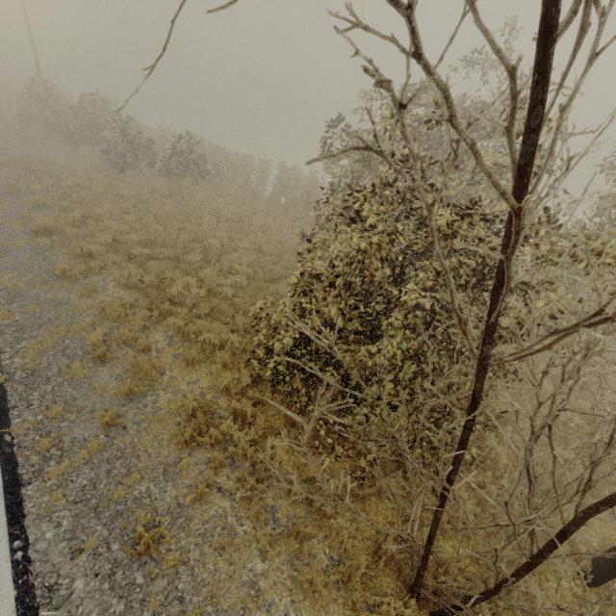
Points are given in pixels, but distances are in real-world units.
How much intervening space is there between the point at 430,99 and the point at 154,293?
9.51 metres

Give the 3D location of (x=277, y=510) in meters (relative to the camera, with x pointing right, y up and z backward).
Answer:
(-0.51, -3.38, -5.13)

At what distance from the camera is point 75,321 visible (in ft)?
26.2

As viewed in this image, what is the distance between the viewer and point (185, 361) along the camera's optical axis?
7.26m

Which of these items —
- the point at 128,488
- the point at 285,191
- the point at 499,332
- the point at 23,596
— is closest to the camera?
the point at 499,332

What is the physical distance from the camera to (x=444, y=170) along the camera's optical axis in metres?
4.38

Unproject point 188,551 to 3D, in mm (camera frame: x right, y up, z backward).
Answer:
(-1743, -3535, -4480)

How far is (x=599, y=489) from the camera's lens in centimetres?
609

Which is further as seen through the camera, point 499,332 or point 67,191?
point 67,191

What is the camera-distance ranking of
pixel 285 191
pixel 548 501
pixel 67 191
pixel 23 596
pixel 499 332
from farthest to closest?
pixel 285 191 → pixel 67 191 → pixel 23 596 → pixel 499 332 → pixel 548 501

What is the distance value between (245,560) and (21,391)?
5485 millimetres

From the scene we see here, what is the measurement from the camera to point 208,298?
996 cm

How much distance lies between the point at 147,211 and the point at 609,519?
59.8 feet

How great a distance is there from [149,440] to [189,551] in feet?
6.78

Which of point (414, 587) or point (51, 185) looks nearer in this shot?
point (414, 587)

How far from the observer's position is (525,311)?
124 inches

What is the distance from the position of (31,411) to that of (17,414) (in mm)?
192

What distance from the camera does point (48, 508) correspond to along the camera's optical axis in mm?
4625

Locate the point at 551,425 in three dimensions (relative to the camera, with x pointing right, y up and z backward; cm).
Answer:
(216, -104, -272)

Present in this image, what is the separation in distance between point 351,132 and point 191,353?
771cm

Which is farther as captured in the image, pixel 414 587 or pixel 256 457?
pixel 256 457
